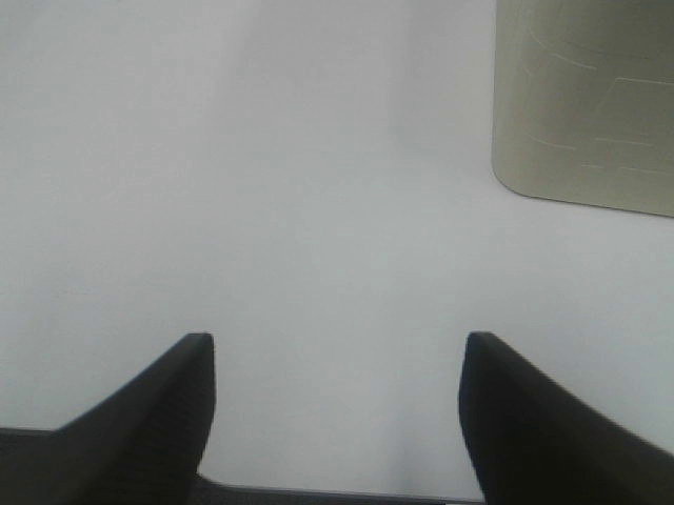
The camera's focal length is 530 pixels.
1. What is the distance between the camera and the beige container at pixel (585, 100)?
32.4 cm.
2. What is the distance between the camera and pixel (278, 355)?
34.0 cm.
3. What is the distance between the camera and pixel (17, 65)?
48.4 cm.
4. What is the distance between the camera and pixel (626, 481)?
6.4 cm.
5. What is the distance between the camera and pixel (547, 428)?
8.1 cm.
